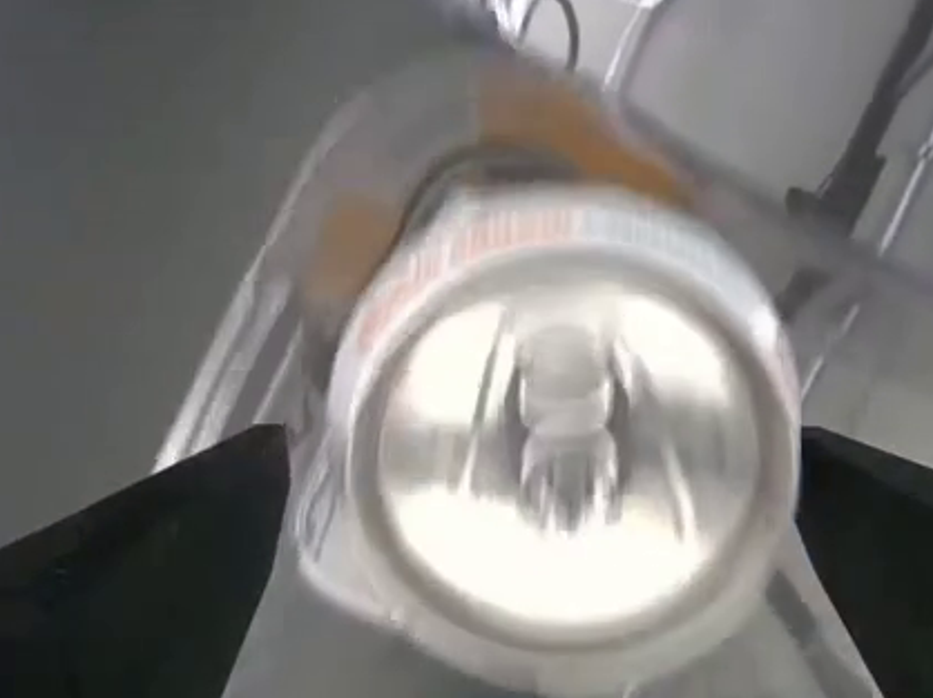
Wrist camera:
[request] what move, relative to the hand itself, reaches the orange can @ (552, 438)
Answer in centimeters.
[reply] Left by 0.2 cm; up by 1.3 cm; back by 1.7 cm
